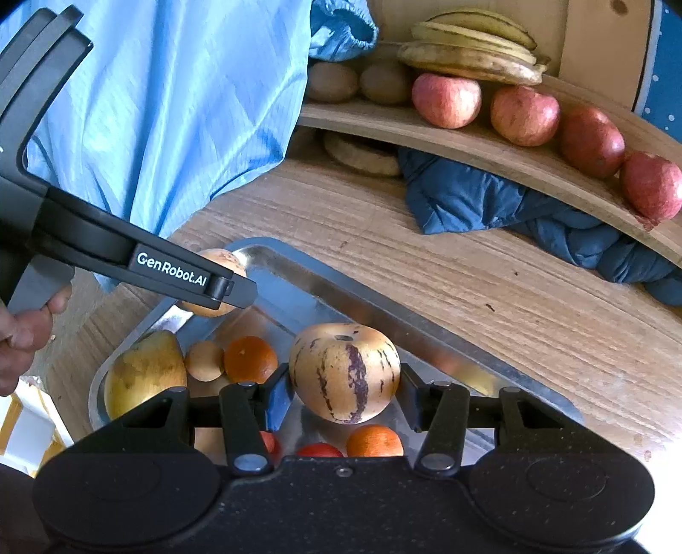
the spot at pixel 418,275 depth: 24 cm
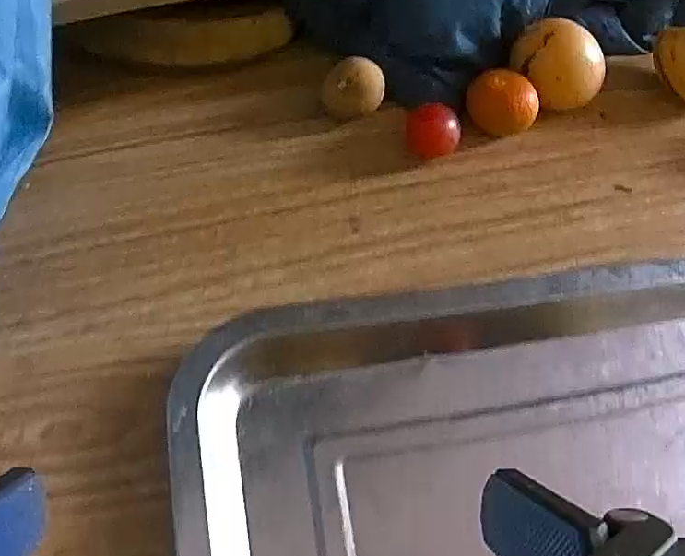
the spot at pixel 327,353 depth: 24 cm
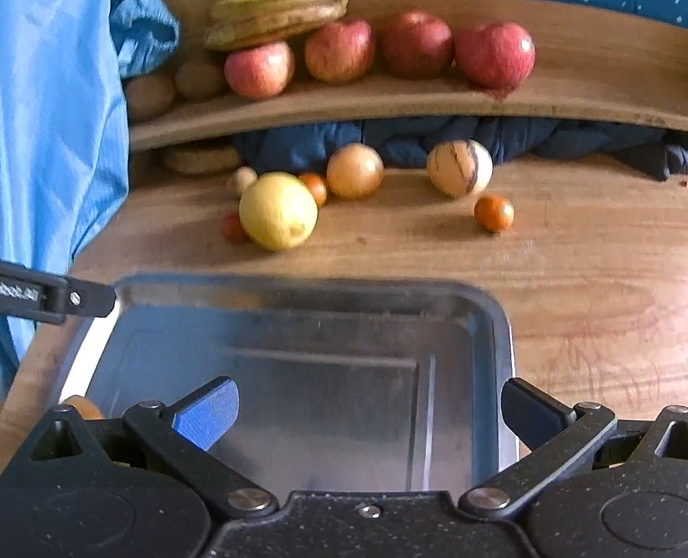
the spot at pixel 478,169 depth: 29 cm
